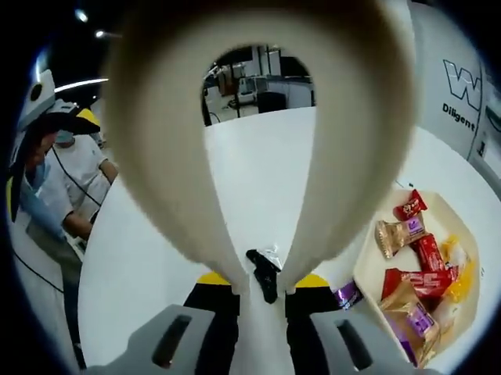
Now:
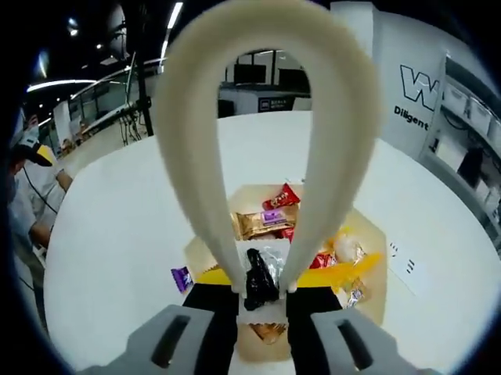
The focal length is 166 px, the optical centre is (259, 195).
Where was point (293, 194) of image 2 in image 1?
[421, 201]
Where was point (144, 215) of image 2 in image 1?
[246, 220]
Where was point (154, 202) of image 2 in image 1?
[257, 203]
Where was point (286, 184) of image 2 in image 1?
[414, 190]
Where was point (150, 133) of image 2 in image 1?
[208, 123]
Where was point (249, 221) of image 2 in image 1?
[397, 231]
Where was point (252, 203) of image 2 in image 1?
[387, 209]
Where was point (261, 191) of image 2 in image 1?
[393, 195]
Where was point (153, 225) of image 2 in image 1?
[266, 235]
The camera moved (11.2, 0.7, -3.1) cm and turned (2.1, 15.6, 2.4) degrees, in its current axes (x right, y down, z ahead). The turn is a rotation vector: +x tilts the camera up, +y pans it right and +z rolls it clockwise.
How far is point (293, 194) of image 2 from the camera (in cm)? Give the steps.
In image 1: (421, 201)
Lens distortion: too large to triangulate
Depth: about 20.2 cm
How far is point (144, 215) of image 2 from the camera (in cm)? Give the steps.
In image 1: (246, 220)
Lens distortion: too large to triangulate
Depth: about 20.6 cm
